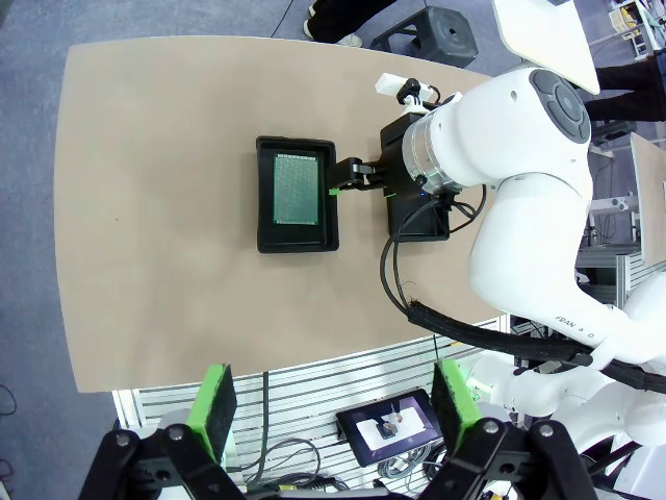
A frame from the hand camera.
Find the distance between pixel x=437, y=465 and the camera. Give it in mm. Reply in plain English.
Answer:
Around 912 mm.
Work out how far pixel x=54, y=453 is from the camera's viewpoint. Give it in mm. Reply in plain English.
Answer:
Roughly 1117 mm from the viewpoint.
Depth estimate for pixel x=100, y=33, please. Give it in mm. Reply in plain English.
Answer:
Its depth is about 1176 mm.
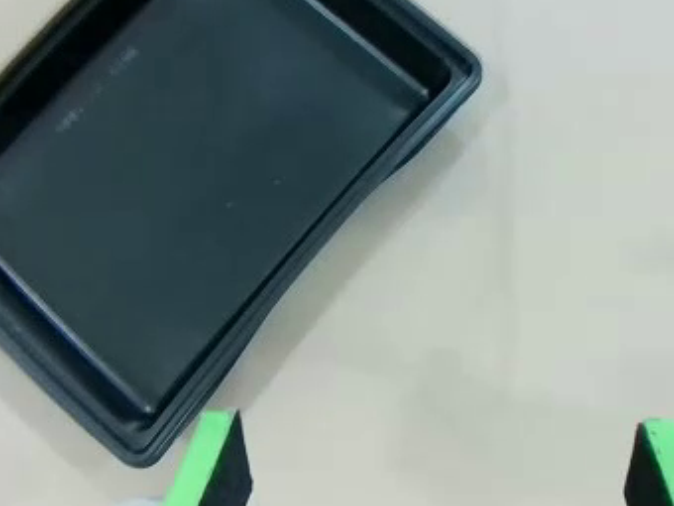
Find the distance between pixel x=74, y=264 and the camera. Give it in mm. Reply in plain English.
Answer:
Around 262 mm.
Work out how far pixel x=615, y=298 is from the camera's viewpoint. Give it in mm. Reply in plain English.
Answer:
Roughly 268 mm from the viewpoint.
Depth estimate for pixel x=260, y=383, please. Give it in mm. Reply in plain English.
Answer:
Its depth is about 261 mm.
